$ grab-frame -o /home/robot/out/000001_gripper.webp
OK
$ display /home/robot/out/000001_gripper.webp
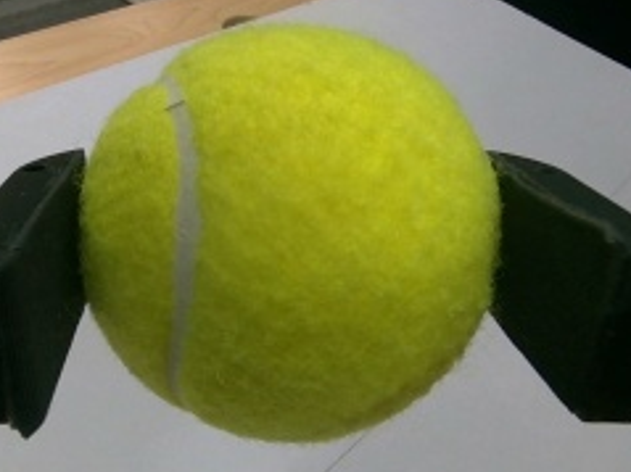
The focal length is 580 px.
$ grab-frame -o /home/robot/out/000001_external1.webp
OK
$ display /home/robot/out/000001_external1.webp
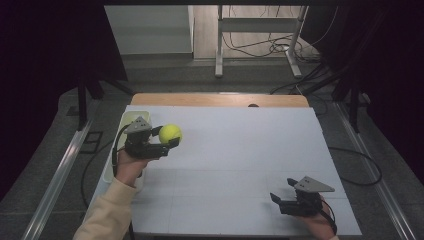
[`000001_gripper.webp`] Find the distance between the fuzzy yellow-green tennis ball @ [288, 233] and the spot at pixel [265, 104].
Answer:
0.7 inches.
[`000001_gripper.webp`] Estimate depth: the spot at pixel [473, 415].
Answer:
11.1 inches.
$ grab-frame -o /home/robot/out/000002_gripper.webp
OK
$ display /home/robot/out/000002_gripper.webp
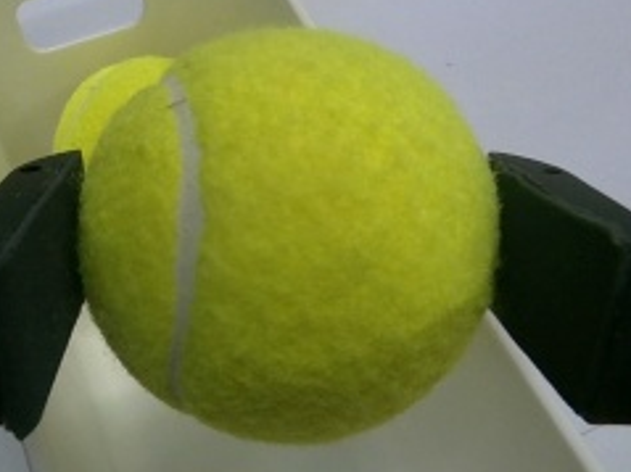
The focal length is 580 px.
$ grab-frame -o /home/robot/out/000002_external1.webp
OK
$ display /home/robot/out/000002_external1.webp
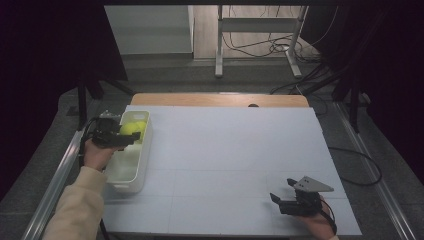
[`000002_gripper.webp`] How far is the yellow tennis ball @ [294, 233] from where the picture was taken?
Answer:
3.1 inches.
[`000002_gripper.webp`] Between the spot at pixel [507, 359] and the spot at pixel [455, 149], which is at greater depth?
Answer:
The spot at pixel [507, 359].
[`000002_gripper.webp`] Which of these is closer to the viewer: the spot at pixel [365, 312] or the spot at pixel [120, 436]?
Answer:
The spot at pixel [365, 312].
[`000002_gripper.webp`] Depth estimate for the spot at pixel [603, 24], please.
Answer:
12.1 inches.
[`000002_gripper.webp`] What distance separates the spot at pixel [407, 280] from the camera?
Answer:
3.2 inches.
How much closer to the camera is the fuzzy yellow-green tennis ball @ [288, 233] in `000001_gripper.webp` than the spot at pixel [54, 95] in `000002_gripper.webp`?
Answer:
4.7 inches.
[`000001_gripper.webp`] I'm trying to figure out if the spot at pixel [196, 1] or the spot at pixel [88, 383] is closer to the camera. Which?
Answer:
The spot at pixel [88, 383].
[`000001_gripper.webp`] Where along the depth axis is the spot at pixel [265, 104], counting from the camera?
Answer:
3.1 inches.
